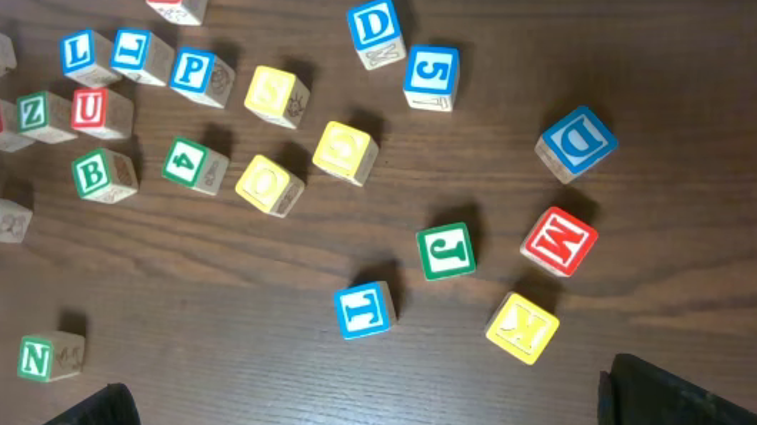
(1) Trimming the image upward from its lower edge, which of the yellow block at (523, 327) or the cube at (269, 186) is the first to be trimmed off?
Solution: the yellow block
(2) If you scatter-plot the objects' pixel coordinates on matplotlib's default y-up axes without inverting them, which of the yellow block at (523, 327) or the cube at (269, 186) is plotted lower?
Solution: the cube
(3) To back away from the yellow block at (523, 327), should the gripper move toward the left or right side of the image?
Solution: left
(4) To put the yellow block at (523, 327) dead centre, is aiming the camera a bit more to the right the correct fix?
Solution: yes
